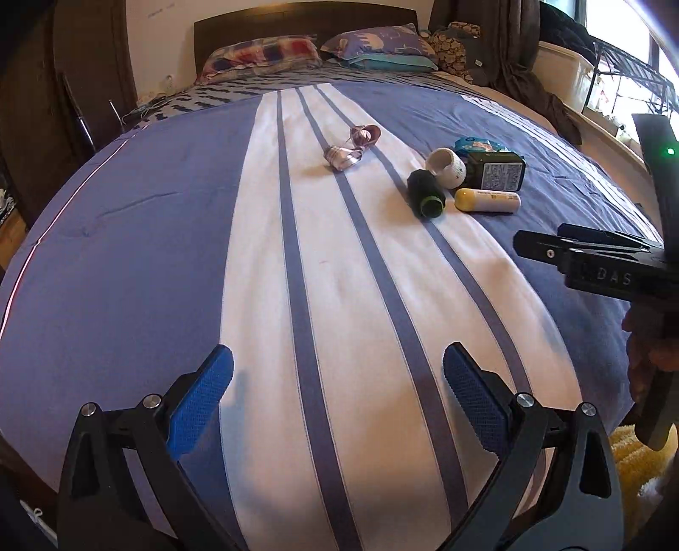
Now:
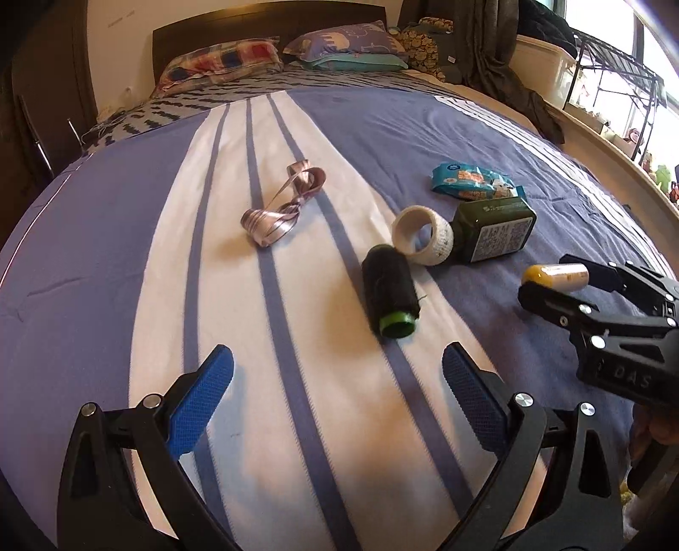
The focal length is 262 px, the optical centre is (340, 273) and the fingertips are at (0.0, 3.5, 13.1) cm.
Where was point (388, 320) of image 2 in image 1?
[426, 200]
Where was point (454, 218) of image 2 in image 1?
[467, 162]
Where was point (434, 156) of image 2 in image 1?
[456, 135]
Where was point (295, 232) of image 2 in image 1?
[359, 165]
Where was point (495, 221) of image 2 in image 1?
[494, 161]
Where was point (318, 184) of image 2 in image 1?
[374, 138]
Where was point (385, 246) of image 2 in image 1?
[421, 169]
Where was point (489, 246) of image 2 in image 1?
[493, 180]
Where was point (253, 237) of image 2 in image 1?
[332, 163]
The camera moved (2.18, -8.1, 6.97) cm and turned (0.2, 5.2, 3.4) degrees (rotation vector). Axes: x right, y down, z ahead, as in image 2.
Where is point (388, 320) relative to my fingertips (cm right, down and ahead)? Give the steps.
Same point in image 1: (426, 200)
Lens distortion: too large to triangulate
Depth ≈ 12.2 cm
Right of the camera = (x - centre x) · depth / focal length = (388 - 340) · 12.2 / 262 = 2.2 cm
Down from the camera = (y - centre y) · depth / focal length = (320 - 273) · 12.2 / 262 = 2.2 cm
Offset = (right, down, depth) - fingertips = (2.2, 2.2, 12.2) - (0.0, 3.5, 13.1) = (2.2, -1.3, -0.9) cm
Between the fingers? maybe
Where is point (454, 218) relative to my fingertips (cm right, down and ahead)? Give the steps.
Same point in image 1: (467, 162)
Lens distortion: too large to triangulate
Depth ≈ 16.5 cm
Right of the camera ≈ 7.8 cm
Down from the camera ≈ -3.8 cm
Offset = (right, down, depth) - fingertips = (7.8, -3.8, 16.5) - (0.0, 3.5, 13.1) = (7.8, -7.3, 3.4) cm
Between the fingers? no
